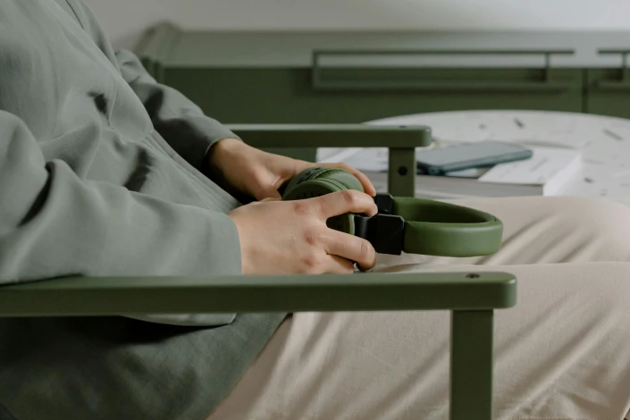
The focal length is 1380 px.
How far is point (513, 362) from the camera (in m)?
1.10
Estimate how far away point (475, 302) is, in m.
1.01
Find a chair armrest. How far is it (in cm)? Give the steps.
Location: (333, 135)
Opposite edges: (226, 126), (432, 137)
Apparent size = √((432 - 226)² + (137 - 126)²) = 206 px
Real size ≈ 21.4 cm
Distance = focal length · real size / apparent size = 1380 · 21.4 / 206 = 143.4 cm
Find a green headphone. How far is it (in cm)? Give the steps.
Location: (404, 219)
Opposite edges: (284, 187), (499, 246)
Apparent size = √((499 - 284)² + (246 - 187)²) = 223 px
Real size ≈ 19.1 cm
Distance = focal length · real size / apparent size = 1380 · 19.1 / 223 = 118.2 cm
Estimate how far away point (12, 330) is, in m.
1.09
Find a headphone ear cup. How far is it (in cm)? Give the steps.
Location: (324, 187)
Opposite edges: (298, 174), (354, 215)
Apparent size = √((354 - 298)² + (215 - 174)²) = 69 px
Real size ≈ 6.2 cm
Distance = focal length · real size / apparent size = 1380 · 6.2 / 69 = 124.0 cm
